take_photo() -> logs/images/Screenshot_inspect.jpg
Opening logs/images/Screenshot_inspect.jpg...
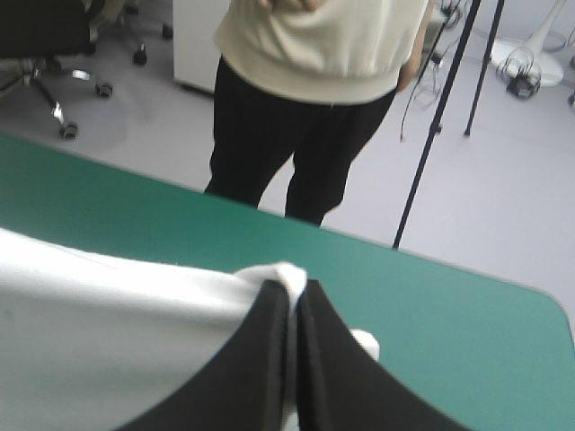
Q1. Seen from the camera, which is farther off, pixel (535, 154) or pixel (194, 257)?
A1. pixel (535, 154)

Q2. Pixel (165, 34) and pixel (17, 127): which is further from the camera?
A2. pixel (165, 34)

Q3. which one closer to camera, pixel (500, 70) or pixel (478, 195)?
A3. pixel (478, 195)

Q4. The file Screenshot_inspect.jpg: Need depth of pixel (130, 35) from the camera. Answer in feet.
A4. 7.6

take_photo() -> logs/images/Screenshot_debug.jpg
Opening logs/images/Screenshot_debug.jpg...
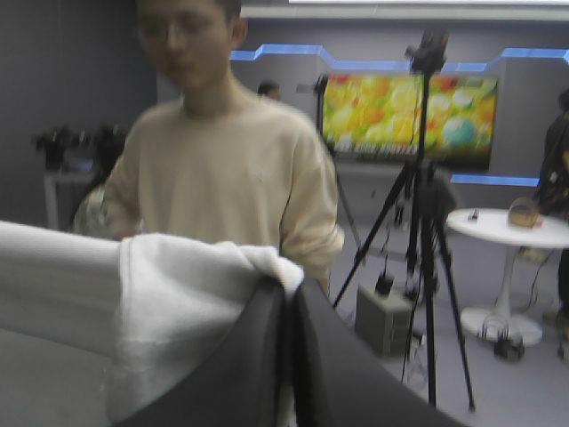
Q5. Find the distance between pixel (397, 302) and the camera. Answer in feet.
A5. 7.8

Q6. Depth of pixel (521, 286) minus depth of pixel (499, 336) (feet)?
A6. 2.2

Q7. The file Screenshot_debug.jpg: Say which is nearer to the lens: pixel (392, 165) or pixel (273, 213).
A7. pixel (273, 213)

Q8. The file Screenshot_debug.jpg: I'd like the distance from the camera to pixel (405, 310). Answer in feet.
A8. 7.6

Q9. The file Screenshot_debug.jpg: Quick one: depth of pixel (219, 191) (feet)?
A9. 2.8

